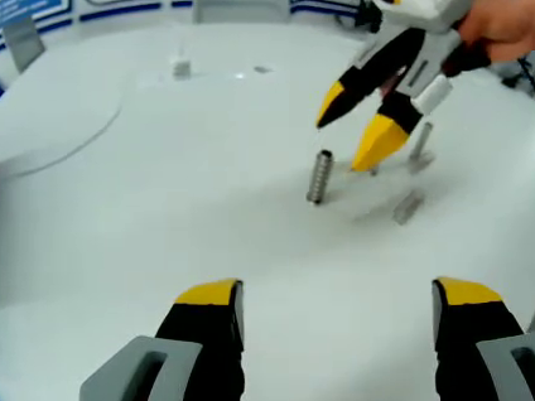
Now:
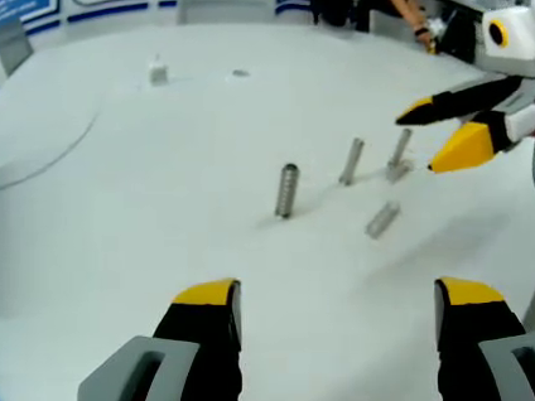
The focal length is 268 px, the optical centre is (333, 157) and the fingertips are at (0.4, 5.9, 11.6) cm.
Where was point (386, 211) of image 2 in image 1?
[411, 199]
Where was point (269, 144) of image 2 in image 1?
[296, 135]
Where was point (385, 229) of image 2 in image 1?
[410, 216]
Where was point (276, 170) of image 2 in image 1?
[309, 157]
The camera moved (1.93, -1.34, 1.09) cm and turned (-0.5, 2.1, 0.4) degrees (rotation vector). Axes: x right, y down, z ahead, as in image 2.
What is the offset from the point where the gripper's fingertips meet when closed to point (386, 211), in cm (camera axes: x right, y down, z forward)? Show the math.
Match in image 1: (411, 199)
Lens distortion: too large to triangulate
Estimated depth ≈ 26.9 cm
Right of the camera ≈ 5.5 cm
Down from the camera ≈ 5.6 cm
From the fingertips = (right, down, depth) - fingertips = (5.5, 5.6, 26.9) - (0.4, 5.9, 11.6) = (5.1, -0.3, 15.3) cm
Between the fingers? no
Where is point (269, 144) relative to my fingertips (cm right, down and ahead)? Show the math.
Match in image 1: (296, 135)
Lens distortion: too large to triangulate
Estimated depth ≈ 32.9 cm
Right of the camera ≈ -8.1 cm
Down from the camera ≈ -1.6 cm
From the fingertips = (right, down, depth) - fingertips = (-8.1, -1.6, 32.9) - (0.4, 5.9, 11.6) = (-8.5, -7.5, 21.3) cm
Between the fingers? no
